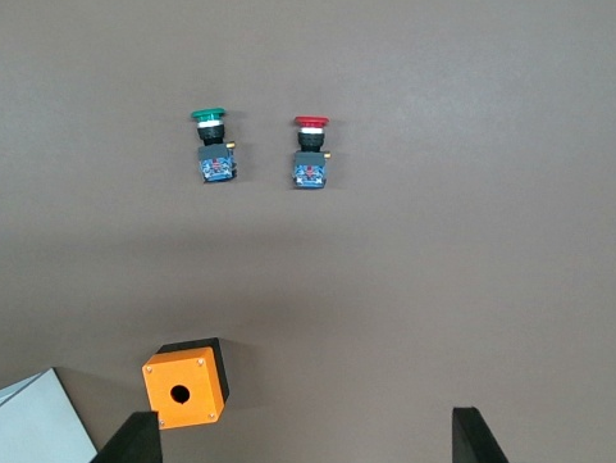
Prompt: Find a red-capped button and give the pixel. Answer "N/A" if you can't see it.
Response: (x=310, y=154)

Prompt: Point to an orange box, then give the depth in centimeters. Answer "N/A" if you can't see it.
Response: (x=183, y=385), 55.0 cm

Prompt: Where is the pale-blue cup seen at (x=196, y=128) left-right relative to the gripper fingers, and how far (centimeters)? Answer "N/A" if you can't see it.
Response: N/A

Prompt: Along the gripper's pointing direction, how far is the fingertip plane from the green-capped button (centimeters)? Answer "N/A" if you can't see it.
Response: around 39.6 cm

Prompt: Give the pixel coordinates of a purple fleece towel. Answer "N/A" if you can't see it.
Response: N/A

